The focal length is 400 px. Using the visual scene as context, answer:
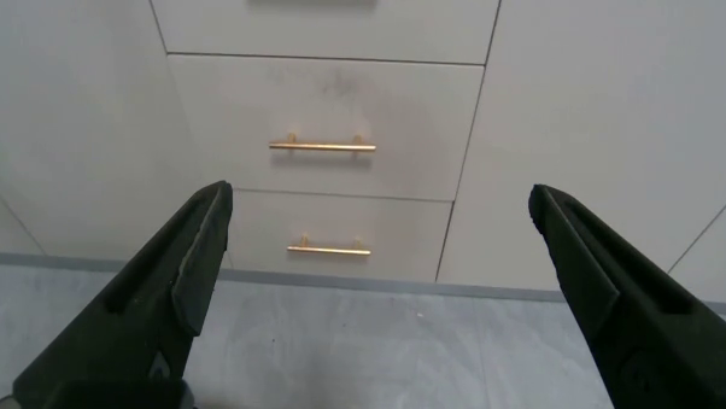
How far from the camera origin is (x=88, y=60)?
1.683ft

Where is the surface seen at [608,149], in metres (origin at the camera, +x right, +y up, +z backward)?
(0.343, 0.078, -0.555)

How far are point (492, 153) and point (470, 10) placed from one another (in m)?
0.209

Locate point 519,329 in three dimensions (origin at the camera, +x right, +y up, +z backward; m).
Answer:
(0.307, -0.247, -0.778)

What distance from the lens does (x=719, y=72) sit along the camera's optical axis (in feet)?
1.543

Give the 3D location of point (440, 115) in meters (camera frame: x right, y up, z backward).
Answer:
(0.105, 0.121, -0.535)

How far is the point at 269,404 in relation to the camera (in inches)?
27.85

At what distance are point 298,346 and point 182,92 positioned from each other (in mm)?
500

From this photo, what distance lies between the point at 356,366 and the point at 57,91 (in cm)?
66.6

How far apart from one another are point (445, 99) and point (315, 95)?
17.2 centimetres

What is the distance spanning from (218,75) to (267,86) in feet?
0.210

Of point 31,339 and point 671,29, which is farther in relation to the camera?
point 31,339

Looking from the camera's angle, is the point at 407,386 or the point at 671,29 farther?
the point at 407,386

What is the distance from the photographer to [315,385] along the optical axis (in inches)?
28.60

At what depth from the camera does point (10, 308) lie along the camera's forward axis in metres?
0.816

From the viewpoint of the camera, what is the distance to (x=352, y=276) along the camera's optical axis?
0.814m

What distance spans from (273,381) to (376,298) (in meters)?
0.256

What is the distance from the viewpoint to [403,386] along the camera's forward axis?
0.736m

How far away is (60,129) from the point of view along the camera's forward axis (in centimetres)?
60.3

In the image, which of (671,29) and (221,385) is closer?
(671,29)

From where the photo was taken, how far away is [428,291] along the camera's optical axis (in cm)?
84.5
